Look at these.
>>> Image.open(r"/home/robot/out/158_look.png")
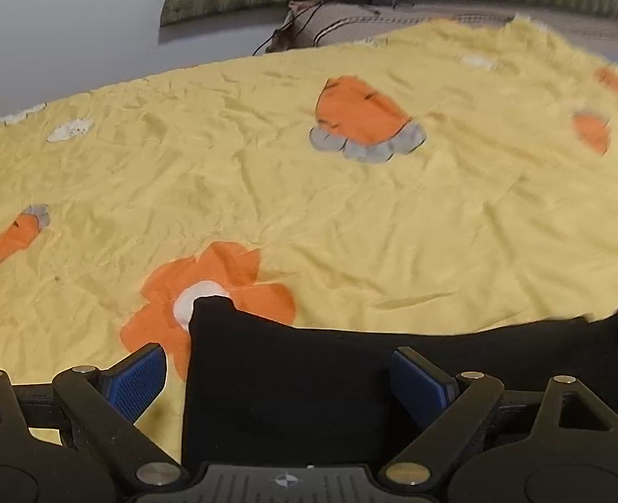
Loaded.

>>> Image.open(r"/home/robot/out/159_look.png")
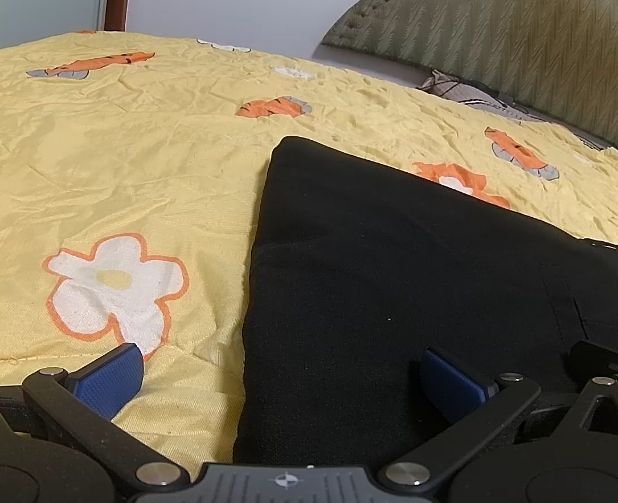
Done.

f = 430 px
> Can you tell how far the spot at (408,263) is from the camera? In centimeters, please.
It's about 18.9 cm away.
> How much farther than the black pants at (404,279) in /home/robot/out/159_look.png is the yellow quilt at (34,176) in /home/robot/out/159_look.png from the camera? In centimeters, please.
Roughly 3.8 cm farther from the camera.
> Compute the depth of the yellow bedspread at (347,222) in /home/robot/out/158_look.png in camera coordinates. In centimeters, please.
That's 27.3 cm.
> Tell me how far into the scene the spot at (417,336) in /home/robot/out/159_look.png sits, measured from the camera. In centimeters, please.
Looks like 15.3 cm.
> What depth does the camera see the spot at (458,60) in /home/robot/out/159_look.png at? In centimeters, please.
I'd say 127.5 cm.
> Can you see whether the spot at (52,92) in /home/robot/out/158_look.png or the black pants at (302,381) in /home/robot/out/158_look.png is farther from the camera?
The spot at (52,92) in /home/robot/out/158_look.png is further.
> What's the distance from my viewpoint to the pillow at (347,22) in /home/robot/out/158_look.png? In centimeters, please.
It's roughly 85.5 cm from the lens.
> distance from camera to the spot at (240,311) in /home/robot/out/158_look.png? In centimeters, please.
Depth: 20.8 cm.
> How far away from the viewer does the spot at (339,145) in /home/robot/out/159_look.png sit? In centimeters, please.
Approximately 36.4 cm.
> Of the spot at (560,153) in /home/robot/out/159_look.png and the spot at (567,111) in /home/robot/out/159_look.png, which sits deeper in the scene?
The spot at (567,111) in /home/robot/out/159_look.png is farther.
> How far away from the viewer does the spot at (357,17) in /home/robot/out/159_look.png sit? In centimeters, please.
The camera is 122.6 cm from the spot at (357,17) in /home/robot/out/159_look.png.
